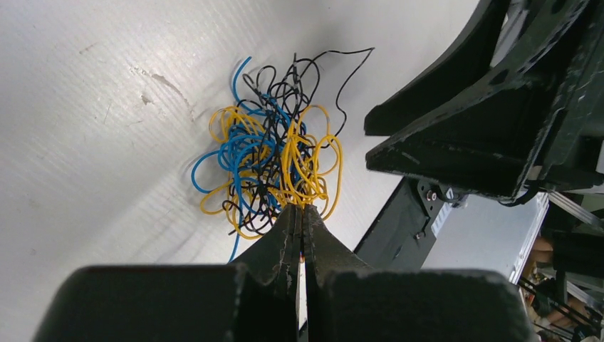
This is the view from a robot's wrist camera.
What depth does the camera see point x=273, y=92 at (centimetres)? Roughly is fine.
24
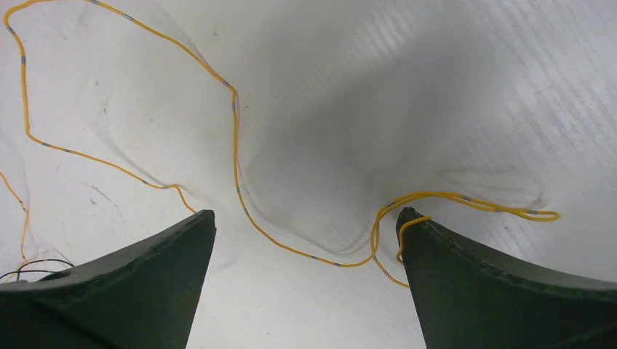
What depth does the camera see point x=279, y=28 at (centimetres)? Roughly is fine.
14
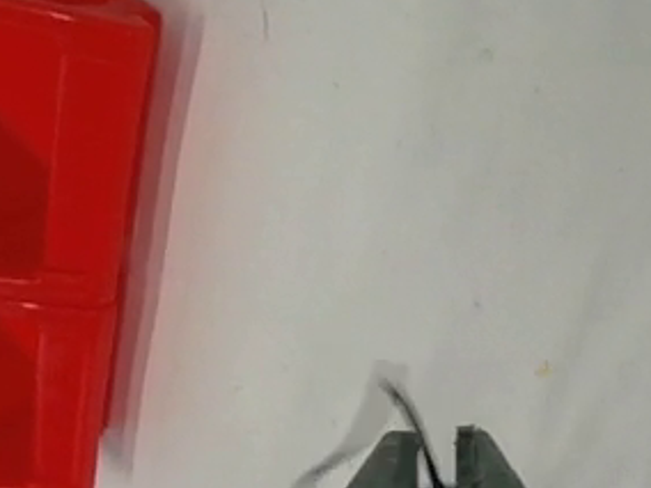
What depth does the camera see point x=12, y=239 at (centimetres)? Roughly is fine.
41
